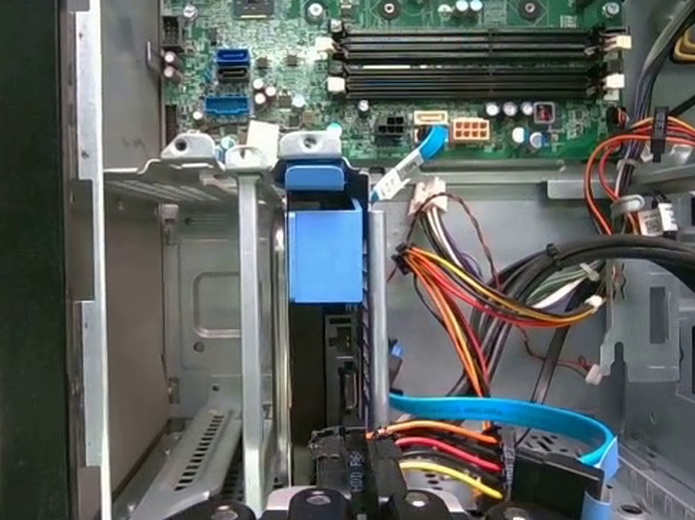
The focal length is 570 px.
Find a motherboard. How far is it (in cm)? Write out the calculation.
Position in the image: (380, 17)
Opposite edges: (162, 28), (619, 28)
Size in pixels = 619 - 162 = 457 px
Physical size ≈ 24.1 cm
Distance = focal length × physical size / size in pixels = 570 × 24.1 / 457 = 30.1 cm
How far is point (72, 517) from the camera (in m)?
0.146
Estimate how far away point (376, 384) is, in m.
0.173
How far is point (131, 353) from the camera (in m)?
0.247
